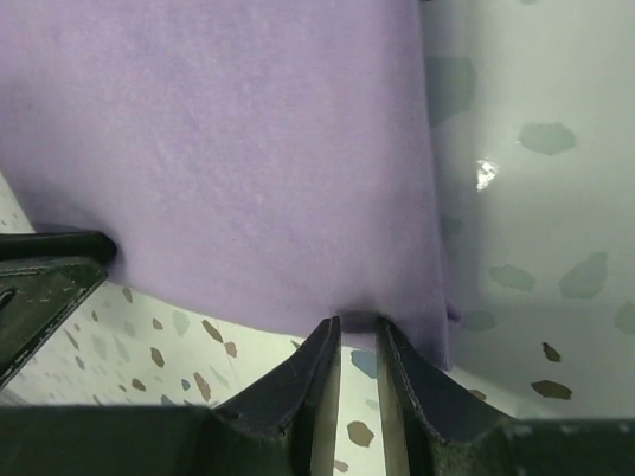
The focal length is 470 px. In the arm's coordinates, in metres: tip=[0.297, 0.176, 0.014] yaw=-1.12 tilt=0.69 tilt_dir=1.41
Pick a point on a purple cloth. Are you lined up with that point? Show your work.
Purple cloth: at (236, 129)
Spot straight below the gripper: (366, 322)
Offset right in the image: about -0.047 m
Offset up in the image: about 0.057 m
Image right, in the arm's axes = (cos(yaw), sin(yaw)) = (cos(-1.12), sin(-1.12)) = (0.436, -0.900)
Image up, in the arm's axes = (-sin(yaw), cos(yaw)) = (0.900, 0.436)
Move = offset right * image right + offset up * image up = -0.047 * (0.436, -0.900) + 0.057 * (0.900, 0.436) = (0.031, 0.067) m
New position = tip + move = (0.297, 0.176) + (0.031, 0.067) = (0.328, 0.243) m
Distance to move = sqrt(0.031^2 + 0.067^2) = 0.074 m
Lined up (within 0.02 m)? 0.074 >= 0.02, so no
